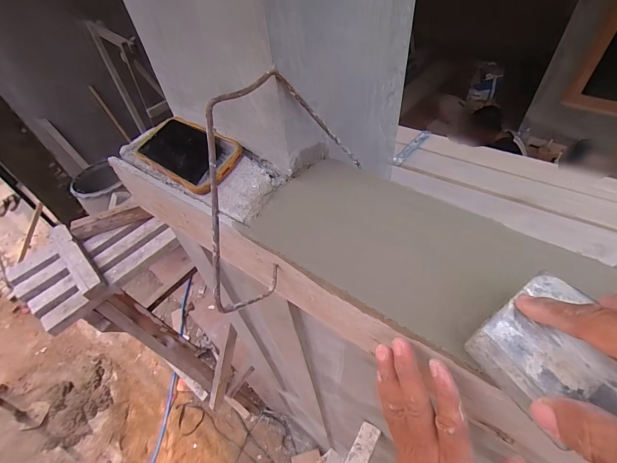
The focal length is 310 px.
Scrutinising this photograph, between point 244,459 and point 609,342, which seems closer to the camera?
point 609,342

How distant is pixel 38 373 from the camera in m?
2.12

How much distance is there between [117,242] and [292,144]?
82.9cm

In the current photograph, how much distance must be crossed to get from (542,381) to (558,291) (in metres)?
0.07

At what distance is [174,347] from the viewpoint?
110.8 centimetres

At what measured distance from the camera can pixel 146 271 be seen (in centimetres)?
227.4

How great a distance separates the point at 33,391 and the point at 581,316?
9.637 feet

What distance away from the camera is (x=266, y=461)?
1596 mm

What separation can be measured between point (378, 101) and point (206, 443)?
6.250 ft

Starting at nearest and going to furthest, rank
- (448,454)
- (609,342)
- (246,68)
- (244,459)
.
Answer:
(609,342)
(448,454)
(246,68)
(244,459)

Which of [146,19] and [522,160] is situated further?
[522,160]

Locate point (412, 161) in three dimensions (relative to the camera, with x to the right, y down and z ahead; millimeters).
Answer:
(309, -207, 905)

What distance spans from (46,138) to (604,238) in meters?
2.99

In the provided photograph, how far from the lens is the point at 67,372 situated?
205.1 cm

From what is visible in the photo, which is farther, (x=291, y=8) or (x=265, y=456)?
(x=265, y=456)

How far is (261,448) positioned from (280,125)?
1.84 metres

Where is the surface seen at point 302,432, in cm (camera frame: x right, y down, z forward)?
(-3.4, 107.9, 164.1)

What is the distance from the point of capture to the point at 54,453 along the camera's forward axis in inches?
68.52

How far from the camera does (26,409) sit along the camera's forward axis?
1.83 metres

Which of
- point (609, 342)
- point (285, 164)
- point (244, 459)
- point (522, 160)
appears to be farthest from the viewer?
point (244, 459)

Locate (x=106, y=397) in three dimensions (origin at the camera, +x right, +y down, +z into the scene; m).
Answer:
(-1.281, 1.056, 1.939)

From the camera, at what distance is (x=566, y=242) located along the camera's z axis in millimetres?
659

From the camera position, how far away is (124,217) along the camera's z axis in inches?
37.82
